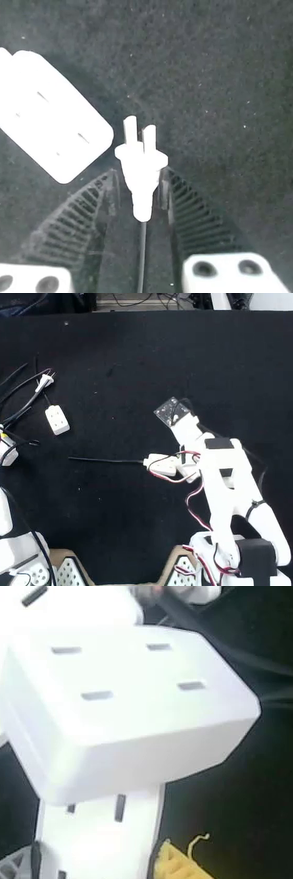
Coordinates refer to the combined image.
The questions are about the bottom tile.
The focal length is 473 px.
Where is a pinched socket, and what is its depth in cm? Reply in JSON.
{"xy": [95, 876], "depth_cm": 13.5}
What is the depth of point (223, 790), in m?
0.162
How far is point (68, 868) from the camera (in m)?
0.136
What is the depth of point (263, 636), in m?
0.156
